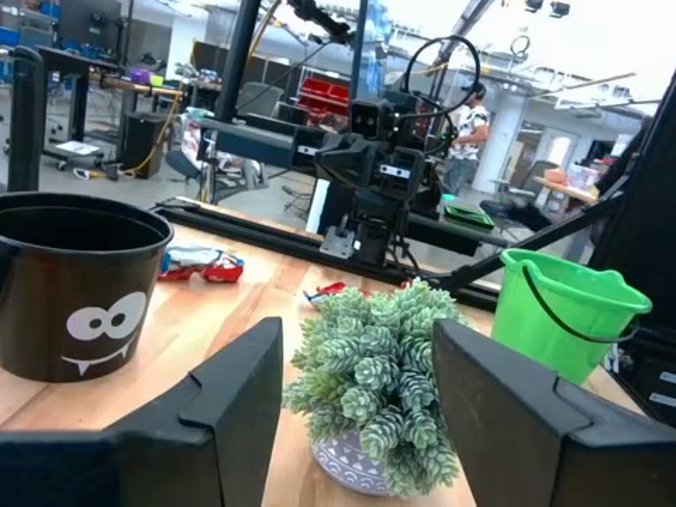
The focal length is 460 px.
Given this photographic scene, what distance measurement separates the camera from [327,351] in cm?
27.7

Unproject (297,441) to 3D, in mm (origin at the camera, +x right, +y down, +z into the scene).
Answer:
(-31, 146, 351)

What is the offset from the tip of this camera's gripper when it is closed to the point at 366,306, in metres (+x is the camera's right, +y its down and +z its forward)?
(0.014, 0.016, 0.202)

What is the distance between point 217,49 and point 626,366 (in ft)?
14.62

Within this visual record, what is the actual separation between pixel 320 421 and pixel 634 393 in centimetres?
53.1

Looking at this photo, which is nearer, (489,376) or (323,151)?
(489,376)

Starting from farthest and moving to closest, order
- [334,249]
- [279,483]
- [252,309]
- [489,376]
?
[334,249] > [252,309] > [279,483] > [489,376]

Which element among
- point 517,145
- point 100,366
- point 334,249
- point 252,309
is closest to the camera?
point 100,366

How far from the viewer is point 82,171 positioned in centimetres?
398.9

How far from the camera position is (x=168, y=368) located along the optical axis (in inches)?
15.51

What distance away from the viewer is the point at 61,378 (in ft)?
1.11

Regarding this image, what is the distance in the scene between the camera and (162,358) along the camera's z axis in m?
0.41

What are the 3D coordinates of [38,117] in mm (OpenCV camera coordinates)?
(-1549, -703, 2281)

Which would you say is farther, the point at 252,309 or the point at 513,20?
the point at 513,20

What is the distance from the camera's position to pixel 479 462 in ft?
0.27

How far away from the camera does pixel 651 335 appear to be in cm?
80.3

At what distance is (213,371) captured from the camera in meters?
0.07

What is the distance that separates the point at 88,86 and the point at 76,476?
4.97 m

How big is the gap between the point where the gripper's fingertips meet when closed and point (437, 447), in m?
0.18

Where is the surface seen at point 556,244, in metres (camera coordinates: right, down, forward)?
(0.369, -0.015, 0.784)

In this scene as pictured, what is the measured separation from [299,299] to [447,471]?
370mm

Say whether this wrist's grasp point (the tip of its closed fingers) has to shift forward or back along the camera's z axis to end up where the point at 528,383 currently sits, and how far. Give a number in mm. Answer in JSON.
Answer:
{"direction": "back", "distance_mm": 37}

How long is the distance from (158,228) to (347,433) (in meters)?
0.24

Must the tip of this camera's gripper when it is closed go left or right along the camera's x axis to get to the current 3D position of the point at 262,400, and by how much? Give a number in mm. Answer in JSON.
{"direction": "left", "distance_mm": 19}

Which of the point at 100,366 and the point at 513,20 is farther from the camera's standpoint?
the point at 513,20

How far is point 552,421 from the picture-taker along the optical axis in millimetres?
63

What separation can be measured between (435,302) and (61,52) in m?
4.27
